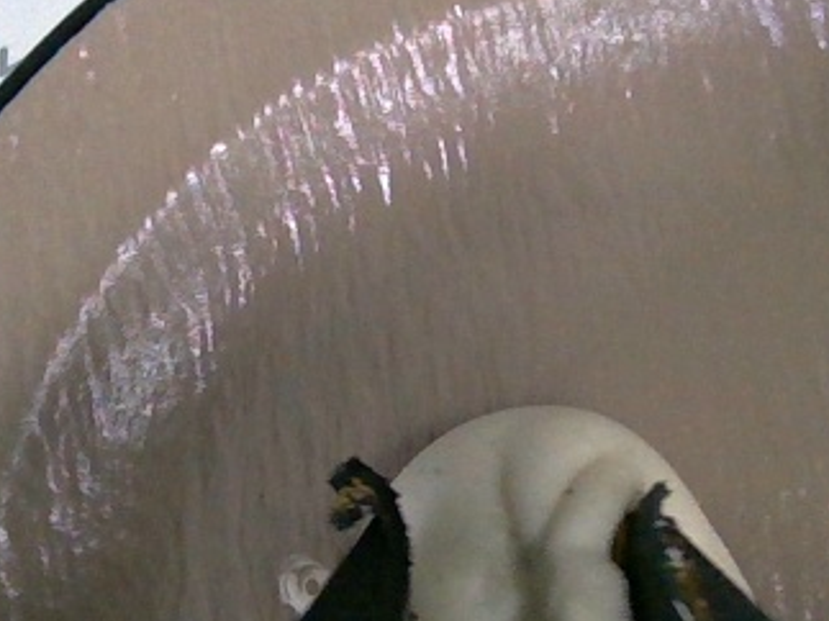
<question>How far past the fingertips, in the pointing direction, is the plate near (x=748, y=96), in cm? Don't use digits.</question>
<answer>six centimetres</answer>
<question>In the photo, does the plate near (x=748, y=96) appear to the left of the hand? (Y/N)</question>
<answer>N</answer>
